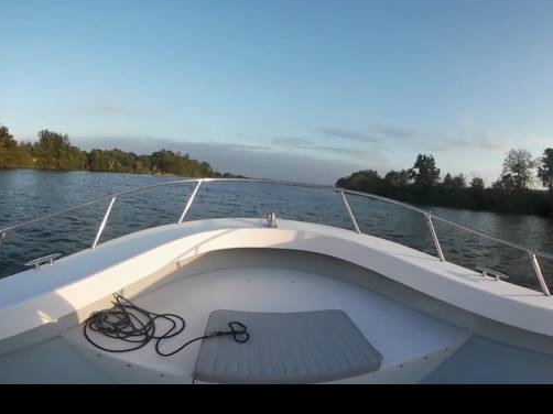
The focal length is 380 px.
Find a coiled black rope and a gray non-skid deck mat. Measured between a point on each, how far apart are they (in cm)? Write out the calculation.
Coiled black rope: at (144, 326), depth ≈ 160.1 cm
Gray non-skid deck mat: at (284, 349), depth ≈ 149.6 cm
Offset in the image plane ≈ 58.6 cm
Depth offset = 160.1 − 149.6 = 10.5 cm
Distance = √(offset in the image plane² + depth offset²) = √(58.6² + 10.5²) = 59.5 cm
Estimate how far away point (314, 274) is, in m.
2.113
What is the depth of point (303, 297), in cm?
194.5
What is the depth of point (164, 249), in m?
1.802
